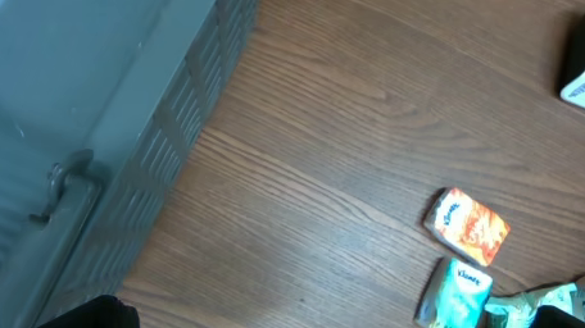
What width must the gripper clear to close on the snack bag seen at [466, 226]? Answer in a sentence.
The snack bag seen at [466, 226] has a width of 5.3 cm.

How far away from the viewer does the snack bag seen at [466, 226] sit? Answer in a sentence.
The distance from the camera to the snack bag seen at [466, 226] comes out to 42.2 cm.

What is the longest measurement of the snack bag seen at [466, 226]? Answer in a sentence.
Based on the photo, the length of the snack bag seen at [466, 226] is estimated at 7.6 cm.

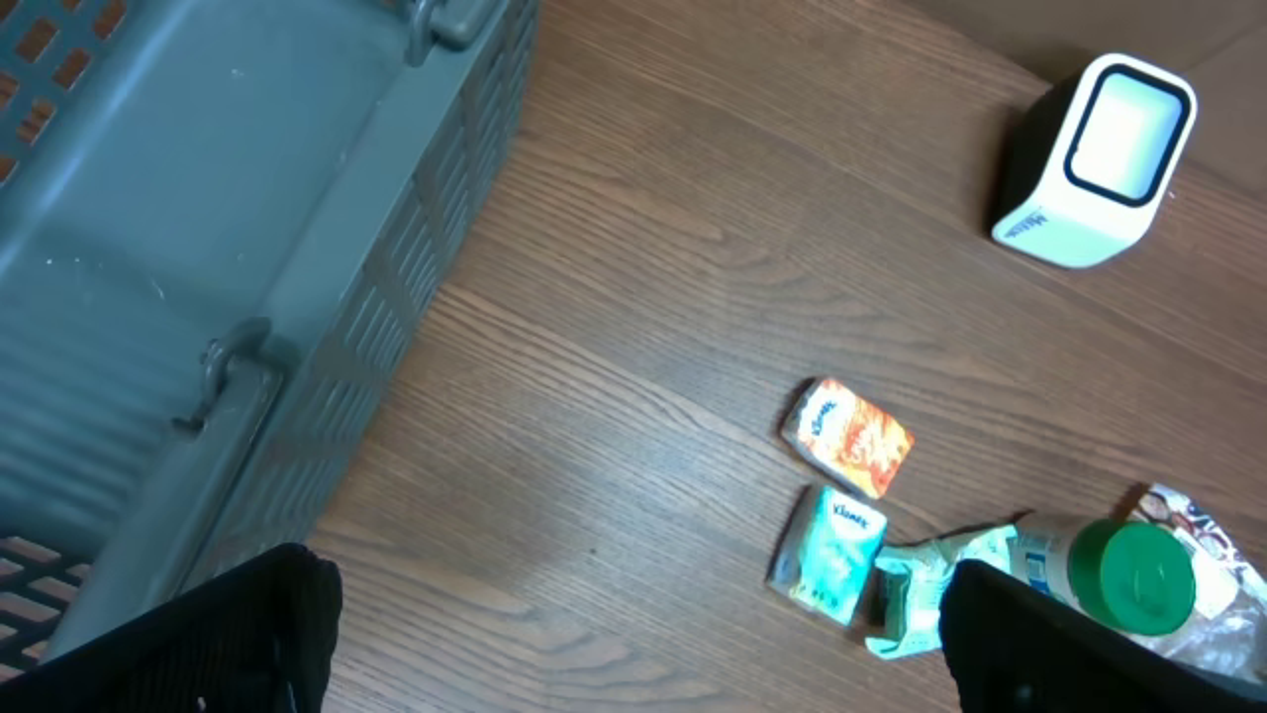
How far away from the viewer does the snack bag seen at [852, 438] sit? Answer in a sentence.
The distance from the camera to the snack bag seen at [852, 438] comes out to 42.2 cm.

